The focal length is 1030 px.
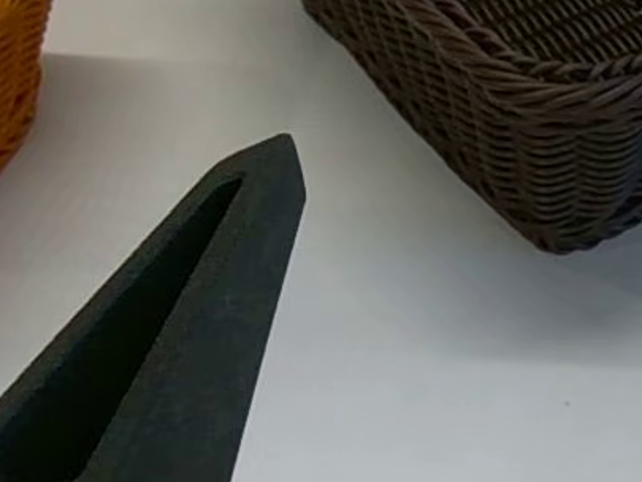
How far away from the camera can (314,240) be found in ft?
1.369

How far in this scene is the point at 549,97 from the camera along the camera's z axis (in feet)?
1.006

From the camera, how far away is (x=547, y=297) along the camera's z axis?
1.227 feet

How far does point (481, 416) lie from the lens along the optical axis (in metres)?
0.341

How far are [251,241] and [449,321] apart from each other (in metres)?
0.271

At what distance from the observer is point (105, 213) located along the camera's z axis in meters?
0.447

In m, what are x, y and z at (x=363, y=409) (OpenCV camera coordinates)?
(0.016, 0.056, 0.352)

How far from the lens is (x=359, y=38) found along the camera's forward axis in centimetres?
47.0

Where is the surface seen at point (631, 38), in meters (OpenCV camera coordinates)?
(0.145, -0.096, 0.464)

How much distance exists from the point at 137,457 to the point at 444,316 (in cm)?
29.5

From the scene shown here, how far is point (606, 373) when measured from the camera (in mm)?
343

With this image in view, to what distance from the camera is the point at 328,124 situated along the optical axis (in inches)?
18.60

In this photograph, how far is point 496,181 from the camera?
0.384 meters

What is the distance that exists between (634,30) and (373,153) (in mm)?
139

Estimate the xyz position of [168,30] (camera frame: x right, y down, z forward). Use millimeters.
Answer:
(-72, -106, 549)

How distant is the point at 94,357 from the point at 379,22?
1.114 feet
